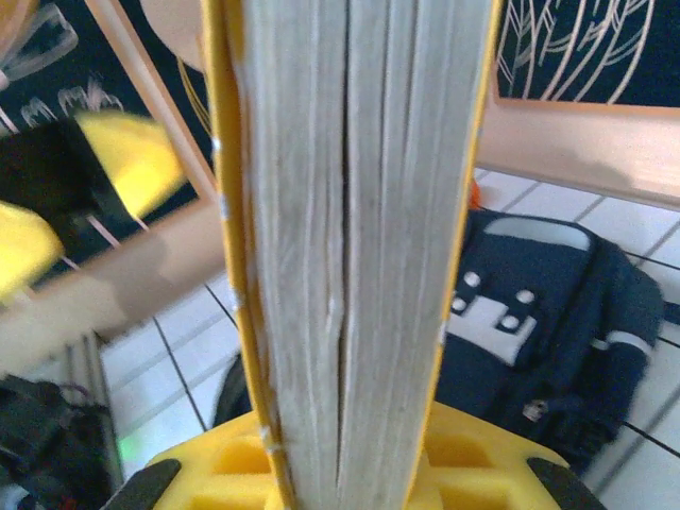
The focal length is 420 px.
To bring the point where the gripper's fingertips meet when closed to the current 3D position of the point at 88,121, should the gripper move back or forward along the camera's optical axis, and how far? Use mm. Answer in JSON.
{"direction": "forward", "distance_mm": 125}

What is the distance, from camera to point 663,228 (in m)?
0.502

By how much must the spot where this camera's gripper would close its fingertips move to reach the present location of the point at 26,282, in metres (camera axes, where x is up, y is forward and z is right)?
(0.026, 0.061, -0.118)

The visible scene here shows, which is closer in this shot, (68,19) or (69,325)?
(68,19)

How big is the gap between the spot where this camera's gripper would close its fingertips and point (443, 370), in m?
0.300

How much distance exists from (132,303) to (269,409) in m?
0.804

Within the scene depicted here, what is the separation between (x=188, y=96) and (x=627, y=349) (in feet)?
2.311

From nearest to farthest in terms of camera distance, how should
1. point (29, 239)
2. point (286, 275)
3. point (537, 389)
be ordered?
point (286, 275) < point (29, 239) < point (537, 389)

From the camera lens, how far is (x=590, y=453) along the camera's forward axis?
30.8 centimetres

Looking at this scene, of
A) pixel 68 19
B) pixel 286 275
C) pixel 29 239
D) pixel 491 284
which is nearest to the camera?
pixel 286 275

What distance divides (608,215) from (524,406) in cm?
34.4

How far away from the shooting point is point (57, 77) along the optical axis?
0.601 metres

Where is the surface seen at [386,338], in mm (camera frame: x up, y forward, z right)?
(-10, 53, 6)

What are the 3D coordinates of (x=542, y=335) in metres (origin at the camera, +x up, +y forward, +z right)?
(-0.069, 0.380, 0.185)

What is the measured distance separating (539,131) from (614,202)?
0.544 ft

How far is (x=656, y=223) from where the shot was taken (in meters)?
0.511

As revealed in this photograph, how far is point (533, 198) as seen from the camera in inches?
24.90

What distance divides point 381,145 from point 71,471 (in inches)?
21.62

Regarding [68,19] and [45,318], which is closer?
[68,19]

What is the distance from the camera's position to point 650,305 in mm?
372

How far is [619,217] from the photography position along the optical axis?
54.0cm

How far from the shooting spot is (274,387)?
0.055 meters

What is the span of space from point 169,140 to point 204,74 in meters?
0.574

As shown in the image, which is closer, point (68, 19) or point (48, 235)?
point (48, 235)

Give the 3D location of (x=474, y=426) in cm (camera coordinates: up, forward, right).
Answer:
(-2.9, 7.2, 2.3)

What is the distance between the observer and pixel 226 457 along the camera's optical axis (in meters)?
0.067

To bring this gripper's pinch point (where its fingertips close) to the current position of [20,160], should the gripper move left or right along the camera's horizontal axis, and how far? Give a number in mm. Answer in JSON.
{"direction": "left", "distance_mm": 163}
